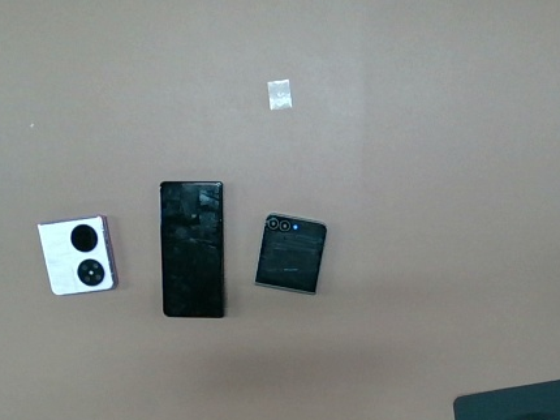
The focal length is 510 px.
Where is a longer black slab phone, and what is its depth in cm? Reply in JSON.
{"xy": [192, 205], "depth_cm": 56.7}
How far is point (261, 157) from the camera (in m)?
0.566
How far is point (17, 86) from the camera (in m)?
0.555
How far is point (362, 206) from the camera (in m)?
0.573
